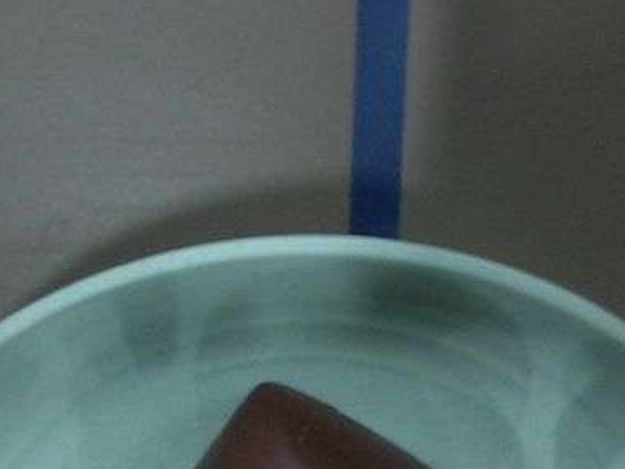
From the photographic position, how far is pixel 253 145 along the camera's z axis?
14.9cm

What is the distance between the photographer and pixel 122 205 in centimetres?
15.1

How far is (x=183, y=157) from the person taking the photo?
149 mm

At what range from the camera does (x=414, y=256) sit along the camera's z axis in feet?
0.429

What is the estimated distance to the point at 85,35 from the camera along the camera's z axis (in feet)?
0.472

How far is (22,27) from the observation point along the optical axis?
0.143m

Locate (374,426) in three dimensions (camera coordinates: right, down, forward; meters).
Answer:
(0.013, 0.040, 0.159)

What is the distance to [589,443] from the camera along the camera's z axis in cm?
15.7

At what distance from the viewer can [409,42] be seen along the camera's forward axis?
147 mm

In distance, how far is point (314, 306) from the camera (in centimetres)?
14.9

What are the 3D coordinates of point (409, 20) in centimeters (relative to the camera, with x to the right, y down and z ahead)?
(1.8, -4.0, 14.6)

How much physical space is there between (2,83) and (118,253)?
3.9cm

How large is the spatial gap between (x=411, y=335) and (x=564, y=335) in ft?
0.094

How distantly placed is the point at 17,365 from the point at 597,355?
106mm

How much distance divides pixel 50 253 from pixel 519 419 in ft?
0.332

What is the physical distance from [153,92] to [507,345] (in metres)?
0.083

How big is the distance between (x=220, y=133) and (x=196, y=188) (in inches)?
0.46

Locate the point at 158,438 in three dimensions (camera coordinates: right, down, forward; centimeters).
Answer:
(-3.2, 4.3, 15.8)
